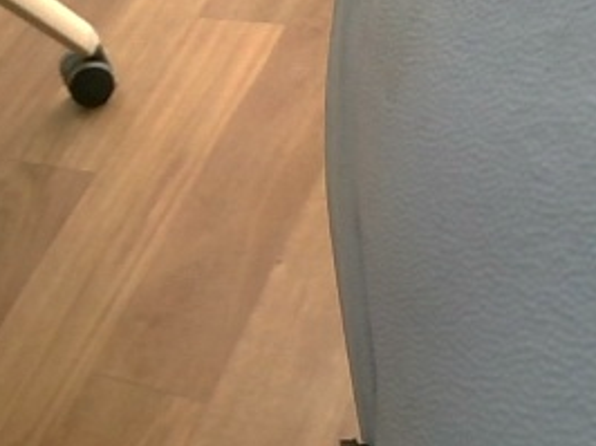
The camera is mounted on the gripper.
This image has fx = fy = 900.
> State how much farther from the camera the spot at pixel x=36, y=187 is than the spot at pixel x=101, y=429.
about 20.4 centimeters
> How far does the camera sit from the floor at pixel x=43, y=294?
about 81.7 centimeters
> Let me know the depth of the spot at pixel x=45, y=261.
about 84.3 centimeters
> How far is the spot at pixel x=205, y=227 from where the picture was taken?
about 81.2 centimeters
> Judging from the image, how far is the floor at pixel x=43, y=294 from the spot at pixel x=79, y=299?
about 4.0 centimeters
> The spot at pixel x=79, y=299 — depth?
about 80.1 centimeters
